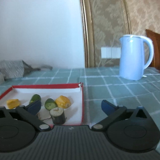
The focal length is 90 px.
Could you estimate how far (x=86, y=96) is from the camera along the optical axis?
318 mm

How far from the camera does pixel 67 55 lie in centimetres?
77.1

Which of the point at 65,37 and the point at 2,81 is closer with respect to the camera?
the point at 2,81

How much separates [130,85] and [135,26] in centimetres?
65.4

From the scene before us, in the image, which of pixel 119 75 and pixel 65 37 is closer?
pixel 119 75

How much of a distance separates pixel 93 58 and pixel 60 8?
0.536 metres

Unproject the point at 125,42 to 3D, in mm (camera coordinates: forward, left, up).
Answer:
(410, -240, 189)

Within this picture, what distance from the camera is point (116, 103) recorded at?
270mm

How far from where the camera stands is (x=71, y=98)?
30.1 cm

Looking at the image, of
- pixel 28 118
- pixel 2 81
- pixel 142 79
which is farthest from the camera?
pixel 2 81

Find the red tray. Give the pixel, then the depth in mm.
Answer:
(82, 104), 224 mm

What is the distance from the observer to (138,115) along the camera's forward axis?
7.5 centimetres

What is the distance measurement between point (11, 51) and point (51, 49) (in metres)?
0.462

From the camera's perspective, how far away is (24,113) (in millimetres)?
67

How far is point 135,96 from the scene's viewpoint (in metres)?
0.289

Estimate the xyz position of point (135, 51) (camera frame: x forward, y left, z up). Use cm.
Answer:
(38.7, -28.3, 13.8)

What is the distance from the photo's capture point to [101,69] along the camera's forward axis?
59.5cm

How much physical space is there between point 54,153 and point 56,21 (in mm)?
846
